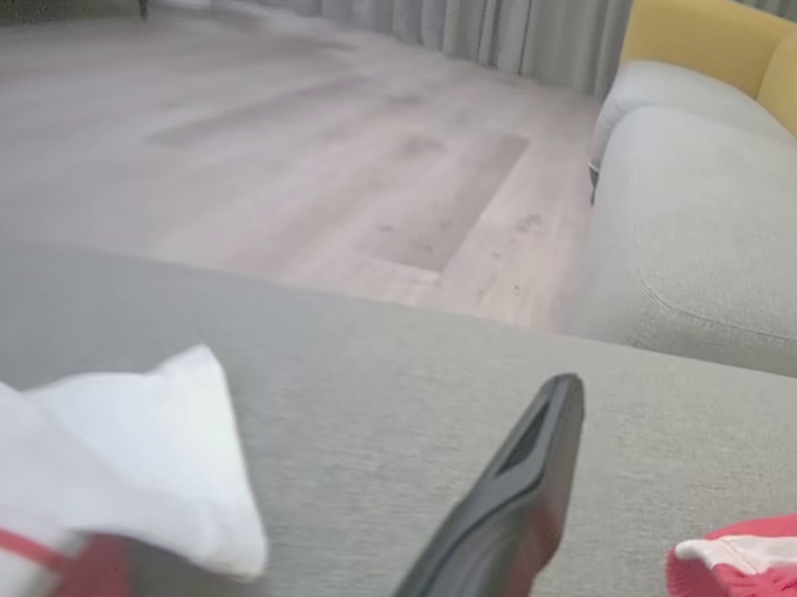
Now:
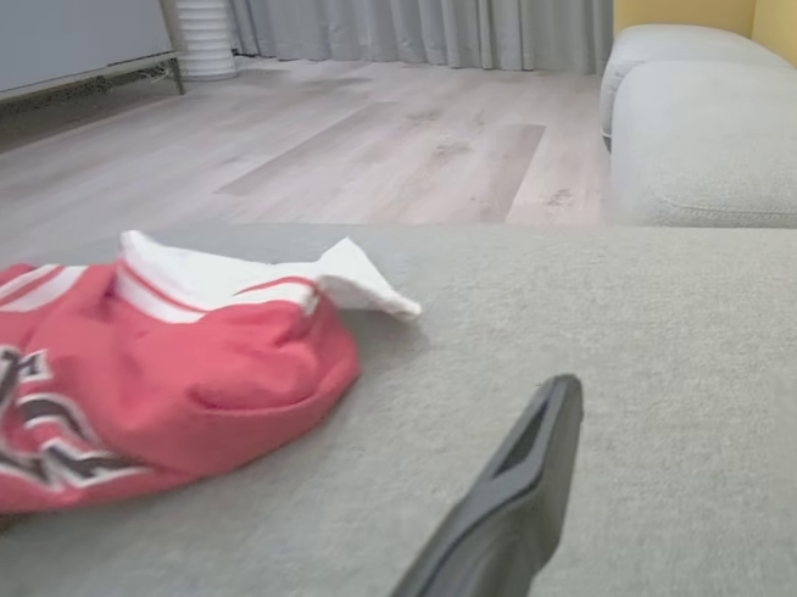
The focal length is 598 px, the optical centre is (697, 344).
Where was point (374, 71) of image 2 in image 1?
[363, 40]
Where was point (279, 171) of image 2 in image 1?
[224, 128]
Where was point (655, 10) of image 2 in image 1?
[666, 48]
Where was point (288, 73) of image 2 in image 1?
[268, 21]
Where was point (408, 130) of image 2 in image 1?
[382, 113]
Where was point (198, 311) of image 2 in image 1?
out of view
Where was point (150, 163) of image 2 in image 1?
[77, 89]
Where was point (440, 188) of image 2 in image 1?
[401, 186]
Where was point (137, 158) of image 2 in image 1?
[64, 80]
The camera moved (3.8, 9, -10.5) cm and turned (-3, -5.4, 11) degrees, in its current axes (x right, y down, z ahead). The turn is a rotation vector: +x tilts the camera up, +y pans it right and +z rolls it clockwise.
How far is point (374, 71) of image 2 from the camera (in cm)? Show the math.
In image 1: (363, 40)
Lens distortion: too large to triangulate
Estimated depth: about 303.3 cm
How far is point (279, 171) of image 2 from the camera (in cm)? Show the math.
In image 1: (224, 128)
Lens distortion: too large to triangulate
Estimated depth: about 162.8 cm
